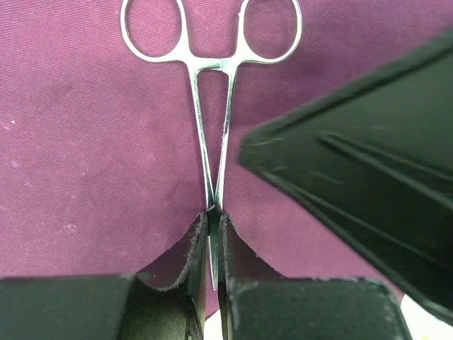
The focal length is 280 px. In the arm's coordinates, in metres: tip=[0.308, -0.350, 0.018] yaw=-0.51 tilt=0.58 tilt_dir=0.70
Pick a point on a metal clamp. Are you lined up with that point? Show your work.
Metal clamp: at (197, 98)
Going straight down, the gripper lands at: (215, 216)
Offset right in the picture ~ -0.008 m
Offset up in the picture ~ 0.062 m
Picture right, in the arm's axes = (cos(yaw), sin(yaw)) = (cos(-0.51), sin(-0.51)) = (0.873, -0.488)
Picture up, in the arm's axes = (-sin(yaw), cos(yaw)) = (0.488, 0.873)
Move = offset right * picture right + offset up * picture up = -0.008 * (0.873, -0.488) + 0.062 * (0.488, 0.873) = (0.023, 0.058) m
New position = tip + move = (0.308, -0.350) + (0.023, 0.058) = (0.331, -0.292) m
Length of the move = sqrt(0.023**2 + 0.058**2) = 0.062 m
Lined up (within 0.02 m)? 0.062 >= 0.02, so no
